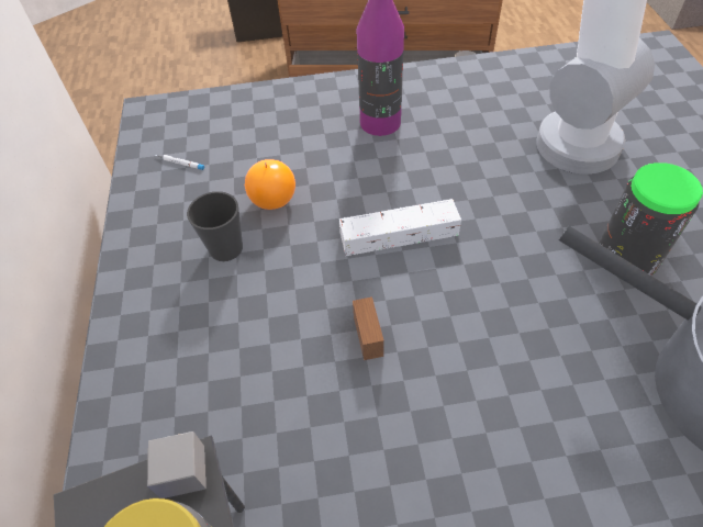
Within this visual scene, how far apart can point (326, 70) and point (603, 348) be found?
157.3cm

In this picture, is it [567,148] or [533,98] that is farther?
[533,98]

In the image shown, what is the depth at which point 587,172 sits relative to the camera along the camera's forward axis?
0.932 meters

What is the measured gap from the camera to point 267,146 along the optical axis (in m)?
1.015

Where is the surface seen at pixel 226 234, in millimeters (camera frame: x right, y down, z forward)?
(-179, -42, 804)

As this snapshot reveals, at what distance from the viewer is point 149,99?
1.115 meters

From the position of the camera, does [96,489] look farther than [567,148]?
No

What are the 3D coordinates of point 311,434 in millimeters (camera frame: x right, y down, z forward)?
(-49, 210, 690)

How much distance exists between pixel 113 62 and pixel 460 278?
2.073m

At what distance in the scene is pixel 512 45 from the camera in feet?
7.462

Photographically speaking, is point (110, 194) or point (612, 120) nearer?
point (612, 120)

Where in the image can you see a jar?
(653, 214)

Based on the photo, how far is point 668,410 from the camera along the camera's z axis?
0.682 meters

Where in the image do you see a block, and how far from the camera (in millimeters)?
(368, 328), 726 millimeters

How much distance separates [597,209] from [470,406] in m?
0.405

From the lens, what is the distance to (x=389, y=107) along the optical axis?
97.2 centimetres

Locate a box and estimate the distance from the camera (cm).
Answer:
(399, 227), 83.6 cm

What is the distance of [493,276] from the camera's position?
82.1 centimetres

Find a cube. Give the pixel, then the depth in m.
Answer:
(176, 464), 0.455 m

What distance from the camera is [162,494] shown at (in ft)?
1.532

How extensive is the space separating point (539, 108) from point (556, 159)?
162 mm
